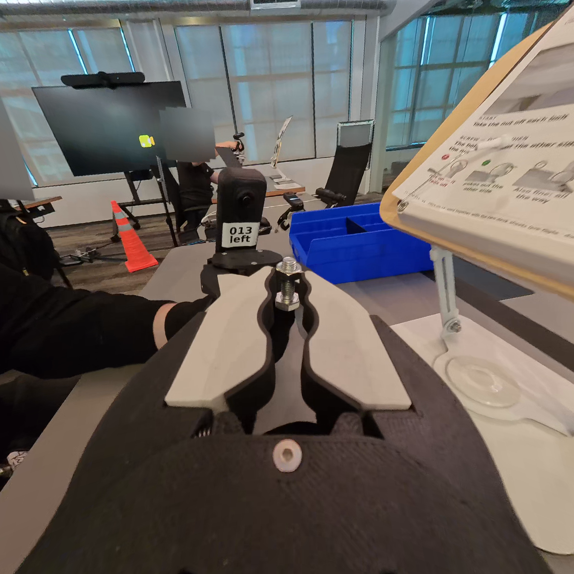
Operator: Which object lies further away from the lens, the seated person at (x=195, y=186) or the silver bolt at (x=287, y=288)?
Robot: the seated person
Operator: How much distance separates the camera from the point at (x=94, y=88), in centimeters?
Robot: around 293.4 centimeters
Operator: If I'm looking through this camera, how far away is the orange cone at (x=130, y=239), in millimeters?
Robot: around 2515 millimeters
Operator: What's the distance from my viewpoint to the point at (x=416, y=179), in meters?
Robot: around 0.255 meters
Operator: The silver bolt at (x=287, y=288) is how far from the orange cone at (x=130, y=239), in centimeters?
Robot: around 293.1 centimeters
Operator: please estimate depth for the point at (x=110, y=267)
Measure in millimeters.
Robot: around 2766 millimeters
